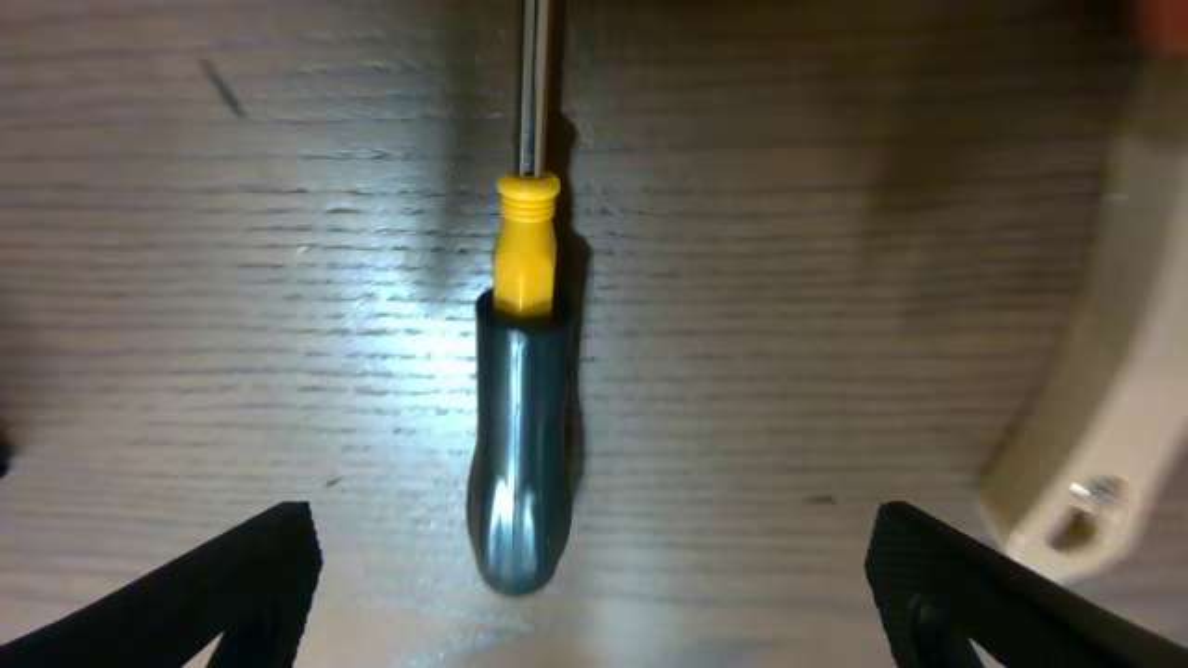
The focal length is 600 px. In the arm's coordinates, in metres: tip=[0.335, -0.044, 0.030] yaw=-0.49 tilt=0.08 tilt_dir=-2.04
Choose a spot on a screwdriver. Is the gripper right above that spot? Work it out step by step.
Screwdriver: pixel (516, 492)
Going straight down, the gripper lands at: (589, 395)
Offset right in the image ~ -0.014 m
Offset up in the image ~ -0.013 m
Image right, in the arm's axes = (cos(yaw), sin(yaw)) = (cos(-0.49), sin(-0.49)) = (0.882, -0.471)
Image up, in the arm's axes = (-sin(yaw), cos(yaw)) = (0.471, 0.882)
Move = offset right * image right + offset up * image up = -0.014 * (0.882, -0.471) + (-0.013) * (0.471, 0.882) = (-0.018, -0.005) m
Goal = tip + move = (0.335, -0.044) + (-0.018, -0.005) = (0.317, -0.049) m
Length of the move = sqrt((-0.018)**2 + (-0.005)**2) = 0.019 m
Lined up (within 0.02 m)? 0.019 < 0.02, so yes
